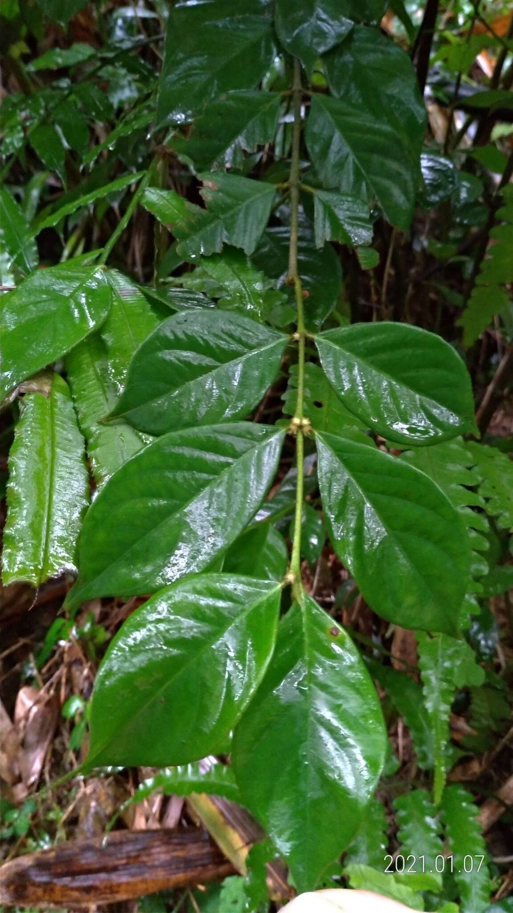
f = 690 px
Check whether the width of the green leaf located at [309, 743] is under 1 in.
1: No
2: Yes
1

What is the length of the green leaf located at [309, 743] at its widest or tallest, whichever is longer?
1: 2.5 in
2: 1.4 in
3: 0.7 in
4: 4.7 in
4

